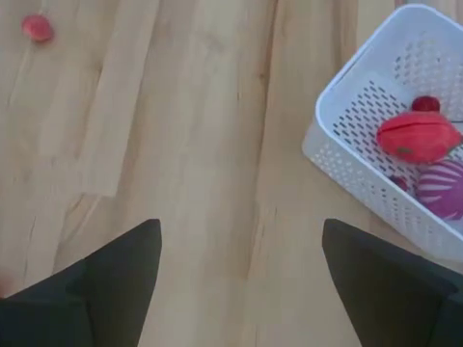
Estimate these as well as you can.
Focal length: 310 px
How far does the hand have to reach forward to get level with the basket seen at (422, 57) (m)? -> 0.216 meters
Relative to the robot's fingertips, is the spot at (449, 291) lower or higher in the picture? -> lower
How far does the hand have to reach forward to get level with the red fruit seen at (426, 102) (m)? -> 0.218 meters
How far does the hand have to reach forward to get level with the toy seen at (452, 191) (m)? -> 0.146 meters
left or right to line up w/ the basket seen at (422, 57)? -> right
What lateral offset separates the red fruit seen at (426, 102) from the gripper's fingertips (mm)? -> right: 197 millimeters
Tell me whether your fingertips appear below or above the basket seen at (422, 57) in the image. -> below
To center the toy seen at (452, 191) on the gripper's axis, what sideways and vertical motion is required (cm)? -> right: 18.9 centimeters and down: 4.9 centimeters
